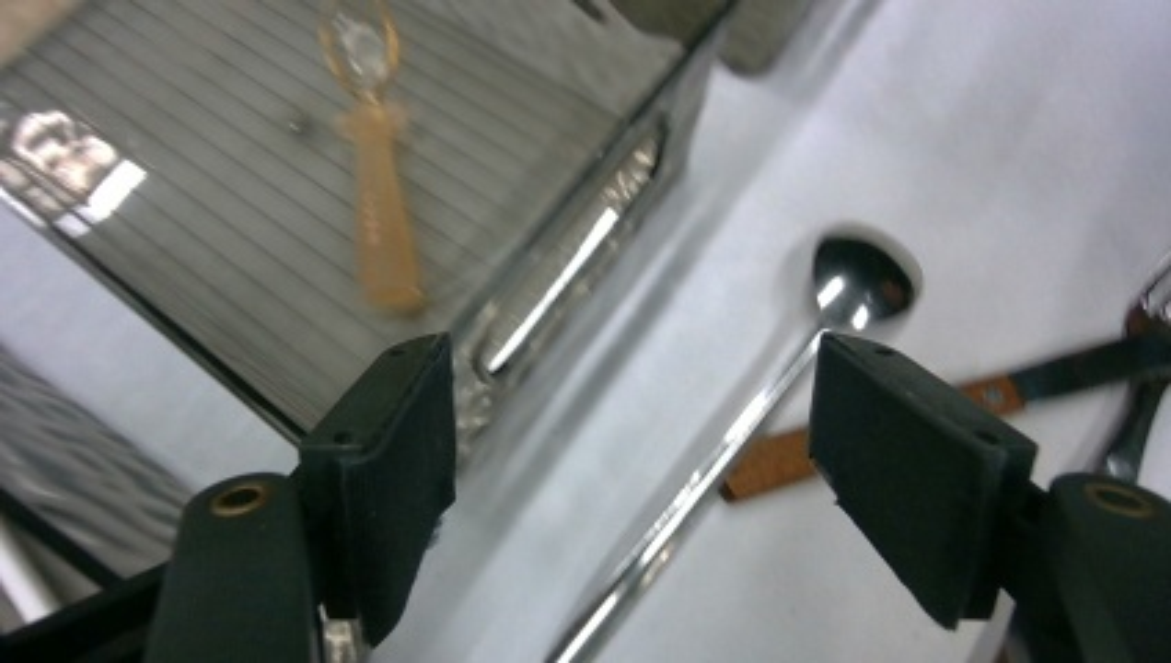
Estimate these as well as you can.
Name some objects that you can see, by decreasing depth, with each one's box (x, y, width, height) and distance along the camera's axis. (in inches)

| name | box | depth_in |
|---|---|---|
| metal tray | [0, 0, 726, 442] | 8.9 |
| long metal spoon | [547, 235, 370, 428] | 7.9 |
| knife with wooden handle | [721, 332, 450, 171] | 7.0 |

